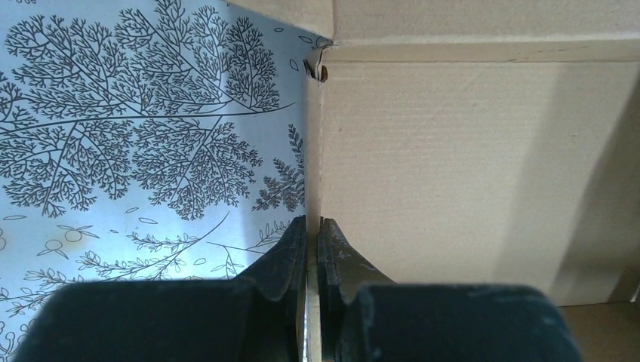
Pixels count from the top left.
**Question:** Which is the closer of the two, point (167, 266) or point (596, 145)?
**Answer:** point (167, 266)

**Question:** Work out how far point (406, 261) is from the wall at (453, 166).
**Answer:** approximately 72 mm

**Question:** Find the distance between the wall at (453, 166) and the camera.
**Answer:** approximately 198 mm

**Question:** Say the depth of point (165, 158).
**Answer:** approximately 160 mm

